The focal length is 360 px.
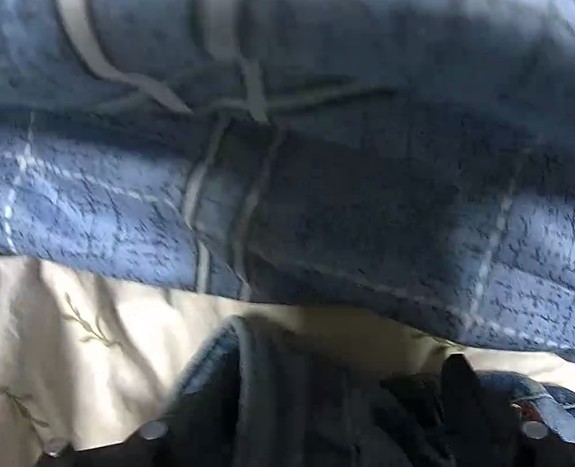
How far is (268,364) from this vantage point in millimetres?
98

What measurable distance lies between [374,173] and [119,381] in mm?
107

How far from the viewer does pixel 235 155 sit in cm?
9.2

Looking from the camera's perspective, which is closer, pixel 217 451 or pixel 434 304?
pixel 217 451

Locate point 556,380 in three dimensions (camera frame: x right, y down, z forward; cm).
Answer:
(11.6, 6.3, 11.2)

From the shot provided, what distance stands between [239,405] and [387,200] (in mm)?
69

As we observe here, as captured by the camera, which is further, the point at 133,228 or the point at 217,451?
the point at 133,228

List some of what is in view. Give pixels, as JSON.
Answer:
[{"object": "big blue plaid pillow", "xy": [342, 132]}]

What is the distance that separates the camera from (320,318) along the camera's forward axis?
113 mm

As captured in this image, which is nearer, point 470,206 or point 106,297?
point 470,206

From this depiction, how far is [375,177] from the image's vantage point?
0.09 m

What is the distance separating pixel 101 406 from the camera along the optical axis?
0.10 metres

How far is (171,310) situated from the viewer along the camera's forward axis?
12.5 centimetres

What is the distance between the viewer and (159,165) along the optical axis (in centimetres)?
9.4

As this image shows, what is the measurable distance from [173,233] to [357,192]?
5.5 cm

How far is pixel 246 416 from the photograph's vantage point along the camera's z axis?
0.272 feet

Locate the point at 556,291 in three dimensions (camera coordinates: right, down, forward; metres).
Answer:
(0.092, 0.018, 0.095)
